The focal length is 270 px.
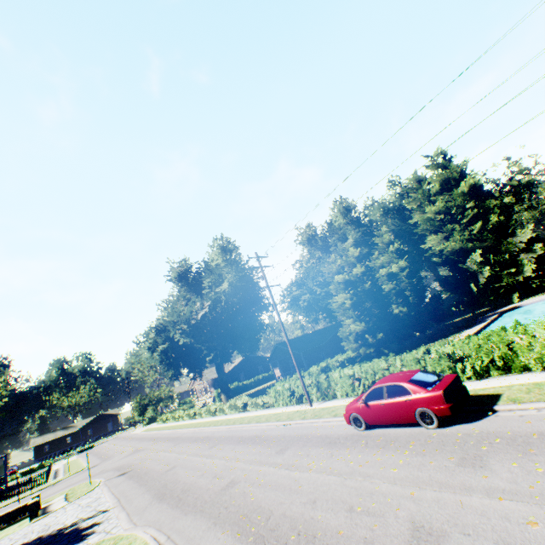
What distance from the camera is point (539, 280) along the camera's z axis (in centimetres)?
3388

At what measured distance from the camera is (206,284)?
37281 mm

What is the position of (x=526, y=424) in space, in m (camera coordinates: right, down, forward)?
(6.85, 4.10, 7.35)

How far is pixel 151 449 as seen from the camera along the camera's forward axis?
2634cm

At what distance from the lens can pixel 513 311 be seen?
3180cm

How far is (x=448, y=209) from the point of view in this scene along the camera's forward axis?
131 ft

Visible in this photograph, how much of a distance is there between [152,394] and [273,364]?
107 feet

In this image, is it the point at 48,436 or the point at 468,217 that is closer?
the point at 468,217

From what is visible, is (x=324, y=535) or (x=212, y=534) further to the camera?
(x=212, y=534)

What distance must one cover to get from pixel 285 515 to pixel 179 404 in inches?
2745

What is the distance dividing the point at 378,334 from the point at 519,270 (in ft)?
72.7

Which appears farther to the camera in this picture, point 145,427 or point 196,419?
point 145,427

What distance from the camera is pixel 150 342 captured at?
38.2 meters

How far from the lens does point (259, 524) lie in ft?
24.0

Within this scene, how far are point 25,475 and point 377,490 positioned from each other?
7051 centimetres

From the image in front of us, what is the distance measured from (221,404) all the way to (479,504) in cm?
3021

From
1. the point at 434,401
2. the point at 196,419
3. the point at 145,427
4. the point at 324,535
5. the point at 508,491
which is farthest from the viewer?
the point at 145,427

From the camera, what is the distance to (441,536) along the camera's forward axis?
4855 mm

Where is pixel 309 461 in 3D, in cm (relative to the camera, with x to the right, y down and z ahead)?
(138, 701, 1013)

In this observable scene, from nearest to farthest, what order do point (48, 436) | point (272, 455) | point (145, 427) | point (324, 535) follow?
point (324, 535), point (272, 455), point (145, 427), point (48, 436)

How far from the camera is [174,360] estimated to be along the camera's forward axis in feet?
123

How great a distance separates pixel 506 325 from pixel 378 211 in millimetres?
41800

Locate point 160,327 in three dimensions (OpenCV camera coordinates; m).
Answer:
(-16.42, 8.06, 39.97)
